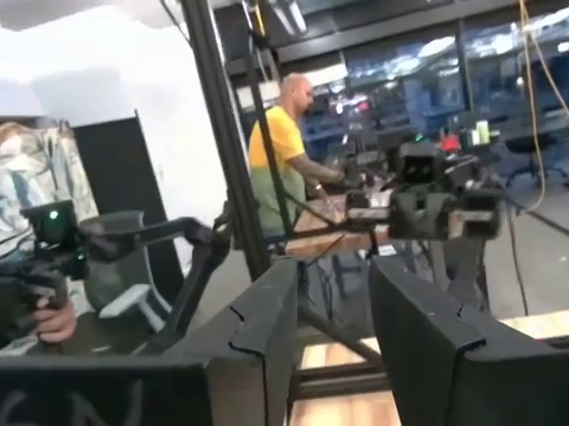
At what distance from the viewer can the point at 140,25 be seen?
147.94 inches

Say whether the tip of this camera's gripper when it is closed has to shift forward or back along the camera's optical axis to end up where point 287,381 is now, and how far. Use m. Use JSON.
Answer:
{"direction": "back", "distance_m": 0.021}

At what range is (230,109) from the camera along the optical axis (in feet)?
2.169

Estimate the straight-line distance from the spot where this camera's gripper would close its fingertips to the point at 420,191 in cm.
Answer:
40.2

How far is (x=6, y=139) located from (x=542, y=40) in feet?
17.166

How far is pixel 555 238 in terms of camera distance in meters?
3.040

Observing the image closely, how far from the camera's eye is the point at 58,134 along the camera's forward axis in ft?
9.466

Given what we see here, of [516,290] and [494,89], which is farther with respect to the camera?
[494,89]

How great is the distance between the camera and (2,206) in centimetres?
242.4

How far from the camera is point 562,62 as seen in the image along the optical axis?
4.219 m

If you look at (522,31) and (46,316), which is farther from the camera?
(522,31)

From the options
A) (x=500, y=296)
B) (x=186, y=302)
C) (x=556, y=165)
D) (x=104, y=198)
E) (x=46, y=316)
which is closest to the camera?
(x=46, y=316)

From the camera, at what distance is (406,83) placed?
15.226 ft

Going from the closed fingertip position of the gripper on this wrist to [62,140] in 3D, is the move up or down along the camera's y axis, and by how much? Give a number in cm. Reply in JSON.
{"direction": "up", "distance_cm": 55.4}

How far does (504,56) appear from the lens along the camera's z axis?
170.48 inches

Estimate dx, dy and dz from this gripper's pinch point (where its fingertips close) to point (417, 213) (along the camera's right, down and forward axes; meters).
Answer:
(0.146, -0.017, 0.353)

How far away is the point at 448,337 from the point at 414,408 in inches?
0.92

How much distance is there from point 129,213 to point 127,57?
2.232 m

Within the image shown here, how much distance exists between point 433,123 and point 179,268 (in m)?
3.401

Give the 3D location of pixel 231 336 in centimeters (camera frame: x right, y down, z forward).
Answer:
(-0.8, 2.0, 6.3)

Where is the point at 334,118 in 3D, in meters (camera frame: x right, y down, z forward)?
(0.608, -1.130, 4.598)

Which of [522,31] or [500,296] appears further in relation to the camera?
[522,31]

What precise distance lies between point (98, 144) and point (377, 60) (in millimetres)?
3328

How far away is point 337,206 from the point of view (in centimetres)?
218.6

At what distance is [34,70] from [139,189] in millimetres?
1574

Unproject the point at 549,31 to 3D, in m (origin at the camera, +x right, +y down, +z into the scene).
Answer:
(3.020, -2.073, 4.185)

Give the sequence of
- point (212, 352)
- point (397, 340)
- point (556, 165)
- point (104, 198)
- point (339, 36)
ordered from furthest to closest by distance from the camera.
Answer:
1. point (339, 36)
2. point (556, 165)
3. point (104, 198)
4. point (397, 340)
5. point (212, 352)
